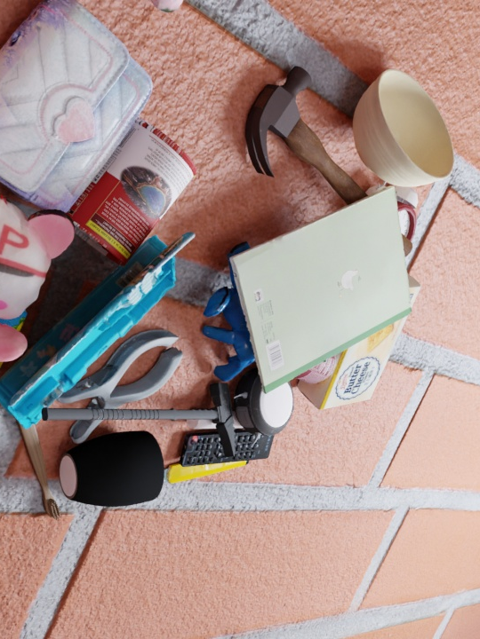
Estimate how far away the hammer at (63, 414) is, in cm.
91.9
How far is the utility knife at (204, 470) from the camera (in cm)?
110.3
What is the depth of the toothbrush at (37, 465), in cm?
90.0
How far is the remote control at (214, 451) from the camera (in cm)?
110.4
